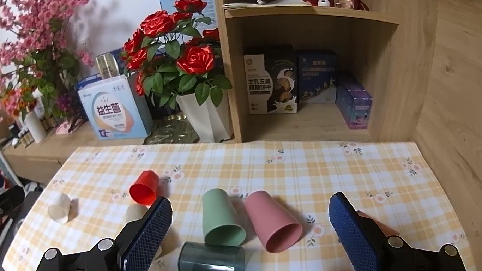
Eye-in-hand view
Q: Scanning the photo from top to bottom, do you reach the red cup at pixel x=145, y=190 after the green cup at pixel x=231, y=234?
A: no
Q: Which direction should a lid resting on the pink cup at pixel x=258, y=204 be shifted in the image to cover the red cup at pixel x=145, y=190 instead, right or left?
A: left
Q: Hauling the red cup at pixel x=145, y=190 over to the pink cup at pixel x=258, y=204, which side of the red cup at pixel x=145, y=190 is the trailing side, right or left?
A: left
